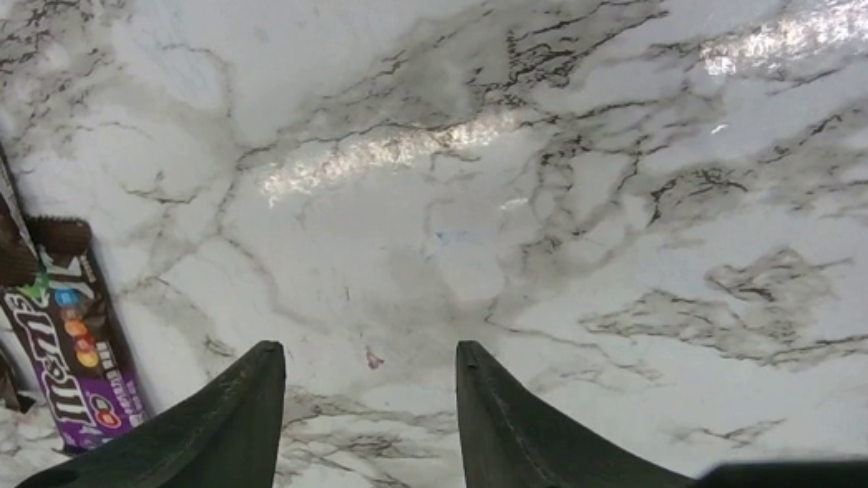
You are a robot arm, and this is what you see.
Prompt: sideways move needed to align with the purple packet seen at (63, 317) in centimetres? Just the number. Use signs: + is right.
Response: -12.9

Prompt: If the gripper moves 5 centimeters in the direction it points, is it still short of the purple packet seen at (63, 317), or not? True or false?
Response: True.

